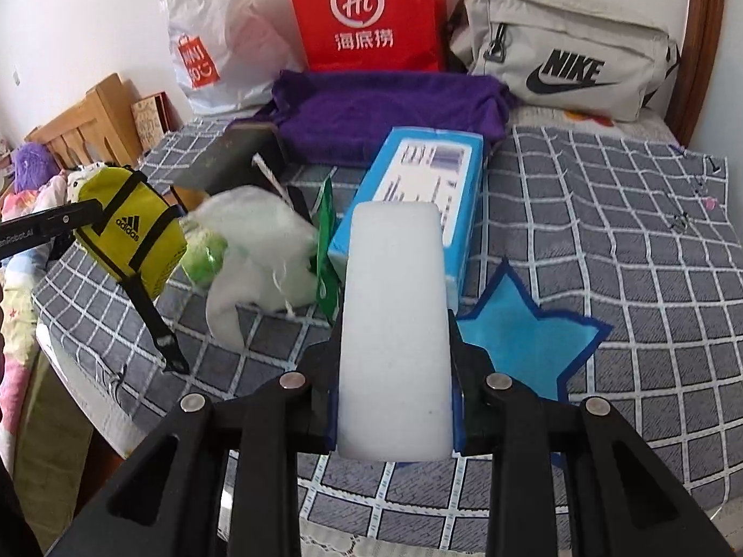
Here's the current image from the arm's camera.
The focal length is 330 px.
Depth to the white foam block, please. (Unit: centimeters) Digits only.
8.5
Which sits further from the lens, the checkered cloth or the grey Nike bag?
grey Nike bag
the white foam block, width
(Unit: centimeters) Digits only.
3.0
What is the Euclidean distance between the checkered cloth at x=617, y=231 and the white foam block at x=395, y=355 (centimeters)? Digits only.
28.0
Depth estimate for the blue tissue pack, please. (Unit: centimeters) Digits only.
26.4
